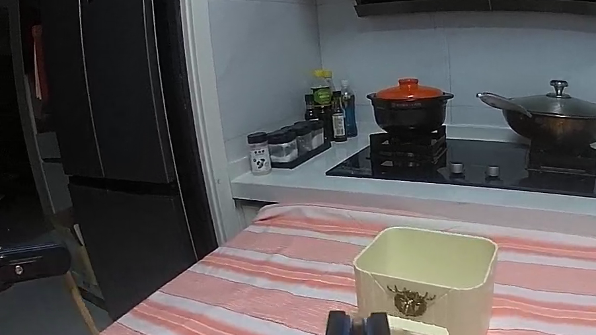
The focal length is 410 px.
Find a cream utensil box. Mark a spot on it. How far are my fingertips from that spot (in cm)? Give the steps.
Where the fingertips would meet: pixel (358, 325), depth ≈ 12.9 cm
Cream utensil box: pixel (448, 310), depth ≈ 43.9 cm
Ahead = object depth − fingertip depth = 43.9 − 12.9 = 31.0 cm
Right of the fingertips ≈ 10.3 cm
Down from the fingertips ≈ 7.2 cm
Straight-line distance = √(ahead² + right² + down²) = √(31.0² + 10.3² + 7.2²) = 33.5 cm
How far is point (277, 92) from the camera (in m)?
1.225
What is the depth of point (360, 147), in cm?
129.2
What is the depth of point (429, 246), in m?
0.559
